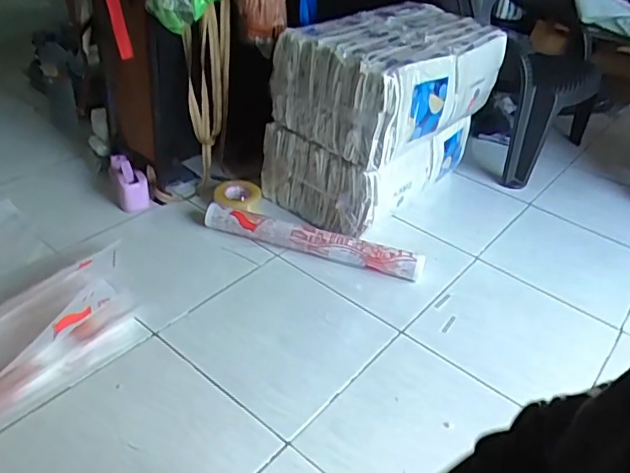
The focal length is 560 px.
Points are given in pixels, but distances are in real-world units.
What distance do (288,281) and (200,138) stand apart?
1.747 feet

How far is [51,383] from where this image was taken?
3.615 ft

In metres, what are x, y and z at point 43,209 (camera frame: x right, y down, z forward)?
(-0.784, -0.077, 1.612)

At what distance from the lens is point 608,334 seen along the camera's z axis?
1380 mm

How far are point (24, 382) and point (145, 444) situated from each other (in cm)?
28.0

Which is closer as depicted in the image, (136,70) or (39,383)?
(39,383)

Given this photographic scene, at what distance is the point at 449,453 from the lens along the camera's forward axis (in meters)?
1.07

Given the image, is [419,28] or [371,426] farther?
[419,28]

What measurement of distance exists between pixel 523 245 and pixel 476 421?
0.66 meters

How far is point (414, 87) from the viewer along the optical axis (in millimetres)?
1393

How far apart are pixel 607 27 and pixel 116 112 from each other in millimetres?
2048

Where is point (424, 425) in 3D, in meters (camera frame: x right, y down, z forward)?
(0.218, 0.377, 1.115)

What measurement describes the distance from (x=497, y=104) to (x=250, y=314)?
1365mm

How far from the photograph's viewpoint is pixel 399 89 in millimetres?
1345

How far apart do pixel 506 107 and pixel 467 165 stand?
31.5 cm

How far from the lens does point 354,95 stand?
1335mm

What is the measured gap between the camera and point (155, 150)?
5.319 ft

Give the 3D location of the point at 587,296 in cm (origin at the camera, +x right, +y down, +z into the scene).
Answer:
(71.2, 15.6, 146.0)

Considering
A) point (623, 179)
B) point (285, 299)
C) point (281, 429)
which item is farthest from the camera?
point (623, 179)

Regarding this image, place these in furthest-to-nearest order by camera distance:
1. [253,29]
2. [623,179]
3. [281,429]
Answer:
[623,179], [253,29], [281,429]

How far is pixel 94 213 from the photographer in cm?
163.6

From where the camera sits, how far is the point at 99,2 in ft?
4.53
